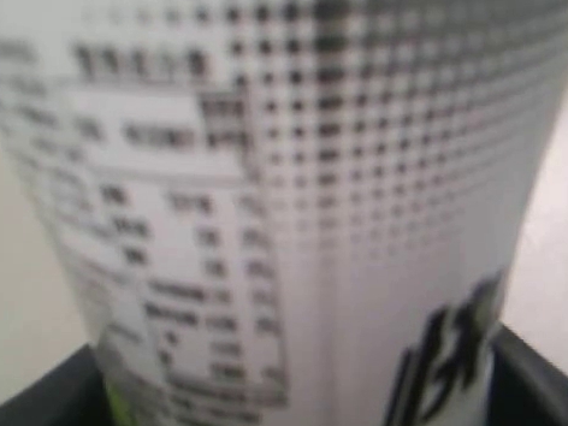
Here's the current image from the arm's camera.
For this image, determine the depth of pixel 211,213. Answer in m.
about 0.051 m

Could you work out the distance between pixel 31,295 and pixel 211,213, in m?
about 0.204 m

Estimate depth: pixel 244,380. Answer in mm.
about 61 mm

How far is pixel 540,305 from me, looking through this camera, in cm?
about 19.6 cm

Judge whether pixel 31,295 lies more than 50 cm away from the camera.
nope

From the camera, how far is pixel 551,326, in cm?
about 18.8 cm

